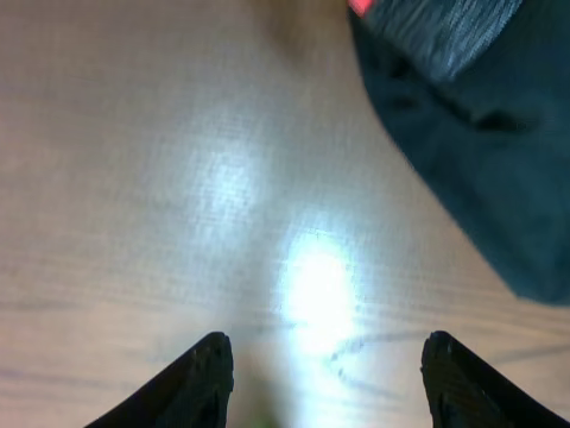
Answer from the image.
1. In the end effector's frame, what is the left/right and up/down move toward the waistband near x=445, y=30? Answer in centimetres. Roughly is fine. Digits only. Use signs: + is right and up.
3, 7
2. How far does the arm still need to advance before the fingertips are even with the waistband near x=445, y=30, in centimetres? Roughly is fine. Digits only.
5
